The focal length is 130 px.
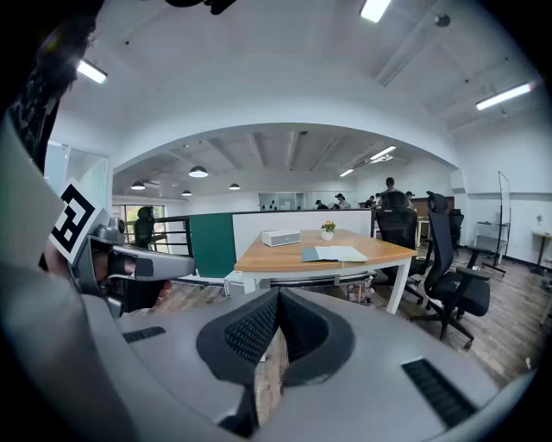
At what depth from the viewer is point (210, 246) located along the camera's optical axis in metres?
1.674

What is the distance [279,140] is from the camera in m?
4.198

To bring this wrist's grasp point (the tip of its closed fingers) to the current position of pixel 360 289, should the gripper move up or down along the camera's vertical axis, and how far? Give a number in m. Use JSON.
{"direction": "down", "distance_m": 0.520}

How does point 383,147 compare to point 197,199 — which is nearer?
point 383,147

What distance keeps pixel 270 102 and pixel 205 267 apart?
8.468 ft

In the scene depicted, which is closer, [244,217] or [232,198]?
[244,217]

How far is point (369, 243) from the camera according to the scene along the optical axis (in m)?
0.837

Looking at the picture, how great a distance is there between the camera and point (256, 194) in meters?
6.249

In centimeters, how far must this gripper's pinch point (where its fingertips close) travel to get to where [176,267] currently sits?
10.5

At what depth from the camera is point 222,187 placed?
19.855ft

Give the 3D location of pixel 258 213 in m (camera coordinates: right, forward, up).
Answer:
(-0.247, 1.575, 0.109)

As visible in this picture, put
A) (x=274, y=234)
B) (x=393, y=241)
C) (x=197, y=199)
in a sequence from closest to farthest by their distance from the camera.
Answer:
(x=274, y=234)
(x=393, y=241)
(x=197, y=199)

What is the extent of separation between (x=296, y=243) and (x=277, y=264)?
37.6 centimetres

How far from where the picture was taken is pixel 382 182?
14.160ft

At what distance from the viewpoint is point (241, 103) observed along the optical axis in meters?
1.486

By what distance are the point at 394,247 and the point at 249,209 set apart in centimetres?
608.0

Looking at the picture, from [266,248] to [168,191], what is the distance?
6502 mm

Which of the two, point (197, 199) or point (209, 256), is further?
point (197, 199)

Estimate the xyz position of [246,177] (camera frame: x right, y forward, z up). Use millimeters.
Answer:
(-1588, 6127, 2225)

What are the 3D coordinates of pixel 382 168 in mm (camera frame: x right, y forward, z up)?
(4177, 4219, 2168)

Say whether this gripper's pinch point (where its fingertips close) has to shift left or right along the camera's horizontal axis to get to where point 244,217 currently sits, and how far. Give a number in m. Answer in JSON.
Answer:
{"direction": "left", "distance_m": 0.414}

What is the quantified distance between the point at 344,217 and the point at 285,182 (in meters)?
5.109

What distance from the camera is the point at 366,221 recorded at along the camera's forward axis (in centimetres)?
155.8

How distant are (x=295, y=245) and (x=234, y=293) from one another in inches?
43.49

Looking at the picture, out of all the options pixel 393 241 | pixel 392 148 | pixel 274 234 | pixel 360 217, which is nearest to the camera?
pixel 274 234

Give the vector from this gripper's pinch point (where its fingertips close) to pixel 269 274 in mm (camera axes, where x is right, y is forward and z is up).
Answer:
(-34, 465, -186)

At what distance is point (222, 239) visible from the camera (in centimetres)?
165.4
